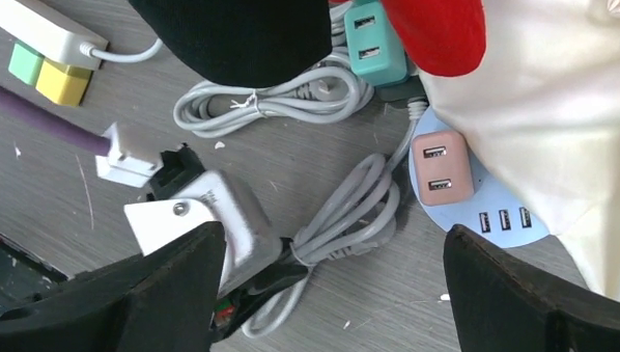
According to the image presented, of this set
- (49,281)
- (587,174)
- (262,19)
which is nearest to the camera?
(262,19)

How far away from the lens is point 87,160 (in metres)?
0.471

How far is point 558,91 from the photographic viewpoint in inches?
9.12

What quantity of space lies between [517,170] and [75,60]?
1.306 feet

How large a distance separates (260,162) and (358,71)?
0.147 m

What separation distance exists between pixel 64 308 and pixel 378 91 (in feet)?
0.845

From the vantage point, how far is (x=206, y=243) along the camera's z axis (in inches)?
5.25

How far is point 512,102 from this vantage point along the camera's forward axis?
0.799 ft

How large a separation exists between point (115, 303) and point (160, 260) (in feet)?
0.086

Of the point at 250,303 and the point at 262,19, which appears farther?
the point at 250,303

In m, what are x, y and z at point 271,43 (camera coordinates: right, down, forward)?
(-0.012, -0.041, 0.141)

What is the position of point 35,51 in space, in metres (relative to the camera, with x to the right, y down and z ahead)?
(-0.275, -0.125, 0.467)

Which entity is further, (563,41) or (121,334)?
(563,41)

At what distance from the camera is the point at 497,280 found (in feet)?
0.313

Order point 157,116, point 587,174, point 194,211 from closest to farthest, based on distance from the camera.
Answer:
point 194,211
point 587,174
point 157,116

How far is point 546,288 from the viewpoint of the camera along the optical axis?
85 mm

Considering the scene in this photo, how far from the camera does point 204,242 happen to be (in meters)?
0.130

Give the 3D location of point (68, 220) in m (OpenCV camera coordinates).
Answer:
(-0.252, 0.047, 0.486)

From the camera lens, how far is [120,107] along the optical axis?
0.449m

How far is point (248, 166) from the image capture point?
382 mm

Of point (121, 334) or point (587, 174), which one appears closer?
point (121, 334)

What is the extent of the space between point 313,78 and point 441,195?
0.149 meters

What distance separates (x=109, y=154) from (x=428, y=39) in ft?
0.417
